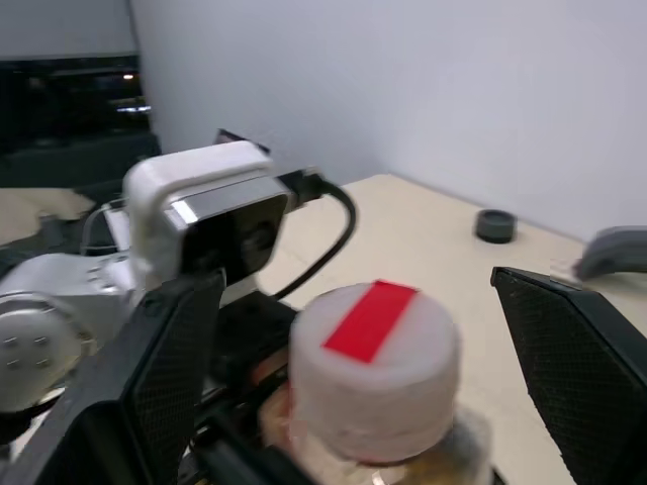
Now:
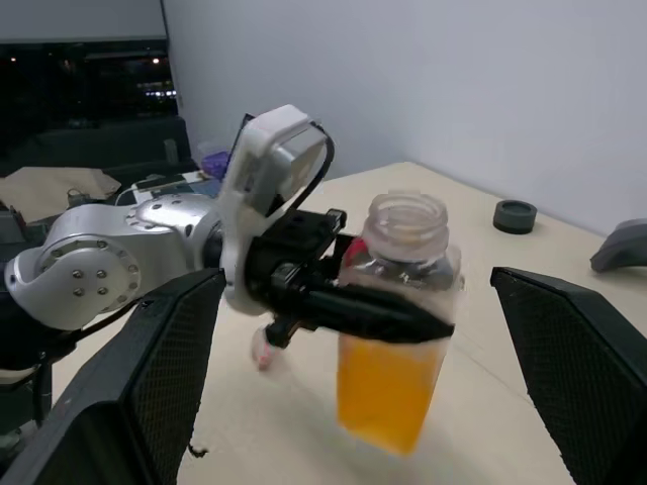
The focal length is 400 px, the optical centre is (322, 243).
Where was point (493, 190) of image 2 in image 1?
[474, 199]
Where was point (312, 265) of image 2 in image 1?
moved
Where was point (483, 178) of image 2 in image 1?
[462, 187]
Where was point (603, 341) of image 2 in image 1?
on the gripper
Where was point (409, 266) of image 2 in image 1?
moved
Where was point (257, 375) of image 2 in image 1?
hidden
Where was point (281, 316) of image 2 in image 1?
moved
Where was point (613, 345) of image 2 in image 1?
on the gripper
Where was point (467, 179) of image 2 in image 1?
[446, 189]
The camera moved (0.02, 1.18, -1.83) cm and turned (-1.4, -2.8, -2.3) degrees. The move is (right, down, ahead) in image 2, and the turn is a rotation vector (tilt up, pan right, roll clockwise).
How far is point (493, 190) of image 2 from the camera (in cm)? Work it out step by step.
Same point in image 1: (474, 199)
Lens distortion: small
With the camera's turn undone = (474, 199) rotated by (1.4, 2.8, 2.3) degrees = (499, 195)
Disparity in x = 499 - 493 = 6 px, too small to triangulate
Depth: about 78.8 cm
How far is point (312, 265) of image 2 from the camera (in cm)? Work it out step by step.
Same point in image 1: it moved, so can't triangulate
Depth: about 21.4 cm
